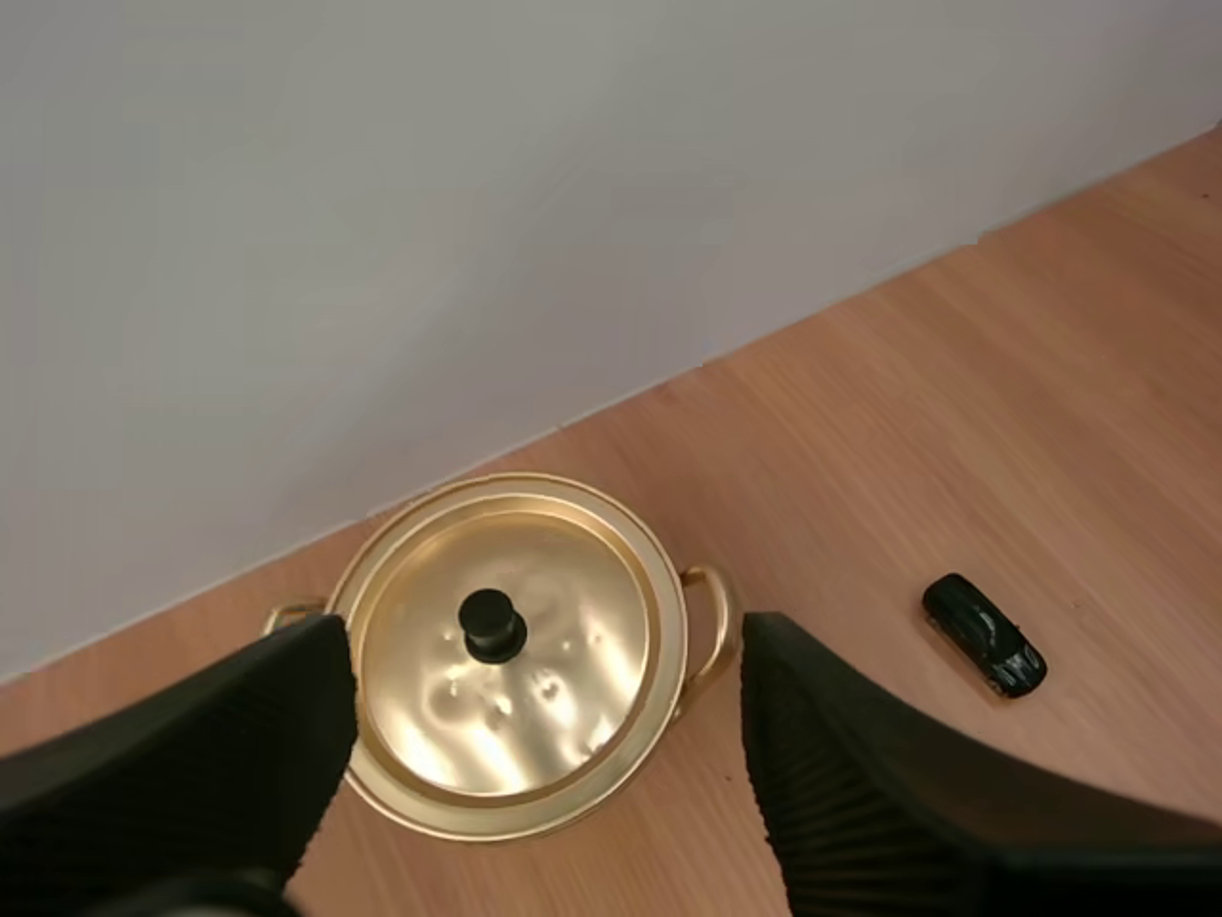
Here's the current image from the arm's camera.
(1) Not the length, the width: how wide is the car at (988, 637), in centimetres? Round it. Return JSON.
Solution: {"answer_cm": 3}
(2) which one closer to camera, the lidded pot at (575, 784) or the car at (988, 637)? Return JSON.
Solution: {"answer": "lidded pot"}
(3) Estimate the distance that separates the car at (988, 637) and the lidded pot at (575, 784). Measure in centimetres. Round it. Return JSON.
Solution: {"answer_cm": 22}
